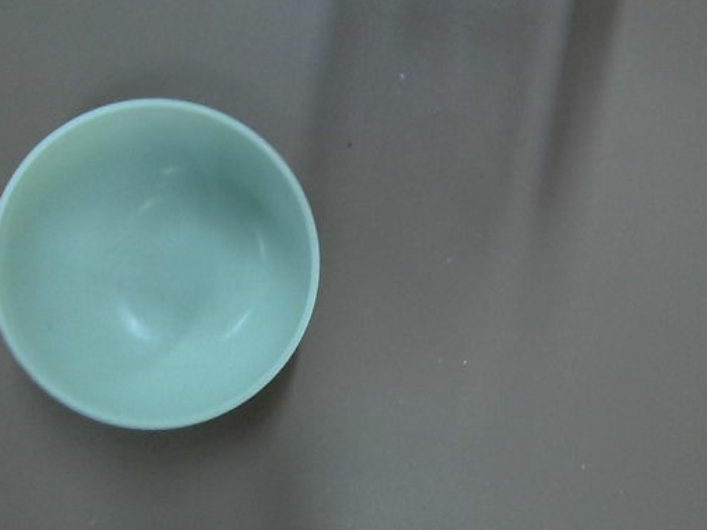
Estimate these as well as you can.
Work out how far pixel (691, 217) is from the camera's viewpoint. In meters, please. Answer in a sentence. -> I'd estimate 0.330 metres.
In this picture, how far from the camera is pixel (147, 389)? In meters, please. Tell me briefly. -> About 0.293 metres from the camera.
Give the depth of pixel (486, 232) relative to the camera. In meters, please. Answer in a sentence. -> The camera is 0.328 metres from pixel (486, 232).
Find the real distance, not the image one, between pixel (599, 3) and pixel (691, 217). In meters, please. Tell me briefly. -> approx 0.122 metres
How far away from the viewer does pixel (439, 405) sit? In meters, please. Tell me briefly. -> Looks like 0.327 metres.
